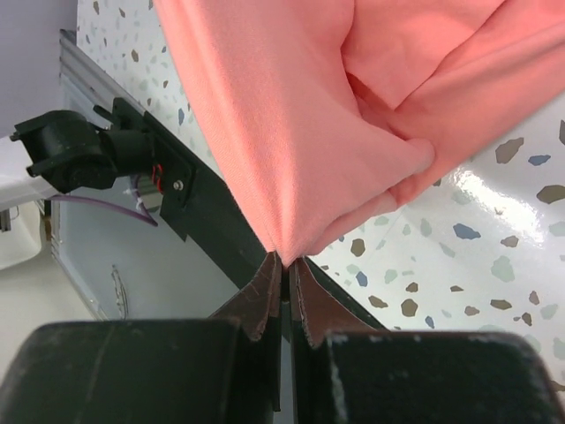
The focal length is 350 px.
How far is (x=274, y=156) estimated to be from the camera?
5.06 inches

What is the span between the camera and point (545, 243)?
9.26 inches

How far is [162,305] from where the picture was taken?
1.951ft

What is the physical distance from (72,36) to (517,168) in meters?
0.691

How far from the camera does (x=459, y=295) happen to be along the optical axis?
0.281 m

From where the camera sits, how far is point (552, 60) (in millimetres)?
209

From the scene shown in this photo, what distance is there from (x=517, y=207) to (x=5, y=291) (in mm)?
2332

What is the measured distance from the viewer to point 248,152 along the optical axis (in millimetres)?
128

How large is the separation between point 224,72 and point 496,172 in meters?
0.208

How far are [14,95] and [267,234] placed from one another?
68.8 cm

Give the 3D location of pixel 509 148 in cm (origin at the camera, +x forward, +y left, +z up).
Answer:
(23.4, -15.0, 4.7)

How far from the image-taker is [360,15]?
26.3cm

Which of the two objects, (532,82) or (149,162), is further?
(149,162)

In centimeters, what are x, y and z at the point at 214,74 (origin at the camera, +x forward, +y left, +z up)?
(12.5, 2.7, 5.1)

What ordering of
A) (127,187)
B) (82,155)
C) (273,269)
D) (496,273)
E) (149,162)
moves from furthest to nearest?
(127,187), (149,162), (82,155), (496,273), (273,269)

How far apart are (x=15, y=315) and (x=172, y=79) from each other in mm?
1908

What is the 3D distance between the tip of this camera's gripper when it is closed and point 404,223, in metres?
0.176

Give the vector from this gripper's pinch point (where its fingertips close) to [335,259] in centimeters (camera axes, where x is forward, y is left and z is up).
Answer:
(19.9, -4.8, -2.4)

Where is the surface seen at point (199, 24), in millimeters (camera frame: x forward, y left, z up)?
(122, 32, 68)

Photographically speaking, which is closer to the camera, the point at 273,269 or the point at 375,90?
the point at 273,269

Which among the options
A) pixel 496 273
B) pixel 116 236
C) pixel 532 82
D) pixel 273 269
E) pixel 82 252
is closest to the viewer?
pixel 273 269

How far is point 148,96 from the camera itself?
1.574ft

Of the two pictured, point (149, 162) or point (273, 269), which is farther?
point (149, 162)

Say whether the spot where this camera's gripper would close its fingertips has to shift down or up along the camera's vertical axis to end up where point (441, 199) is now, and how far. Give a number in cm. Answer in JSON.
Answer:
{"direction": "up", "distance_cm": 3.2}

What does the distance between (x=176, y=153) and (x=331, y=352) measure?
1.510 ft

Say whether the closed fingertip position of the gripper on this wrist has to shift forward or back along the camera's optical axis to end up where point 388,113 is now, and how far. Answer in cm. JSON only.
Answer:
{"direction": "forward", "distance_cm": 12.3}

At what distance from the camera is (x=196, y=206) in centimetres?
46.4
